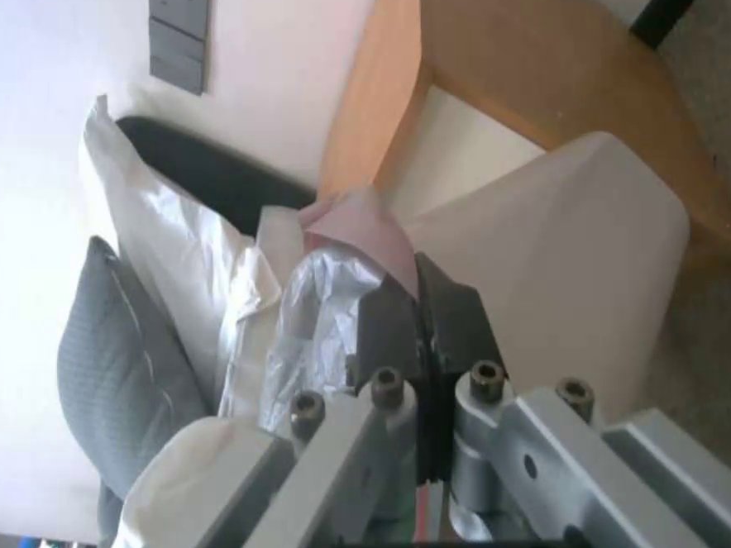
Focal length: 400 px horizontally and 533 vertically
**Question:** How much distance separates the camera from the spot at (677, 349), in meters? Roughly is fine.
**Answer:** approx. 0.52 meters

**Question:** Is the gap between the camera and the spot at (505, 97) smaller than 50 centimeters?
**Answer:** yes

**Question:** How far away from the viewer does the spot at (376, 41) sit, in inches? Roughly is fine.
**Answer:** approx. 21 inches

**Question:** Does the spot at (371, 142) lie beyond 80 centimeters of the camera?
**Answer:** no

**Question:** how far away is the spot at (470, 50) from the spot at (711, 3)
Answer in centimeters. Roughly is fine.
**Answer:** approx. 49 centimeters

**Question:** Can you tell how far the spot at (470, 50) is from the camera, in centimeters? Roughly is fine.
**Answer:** approx. 37 centimeters

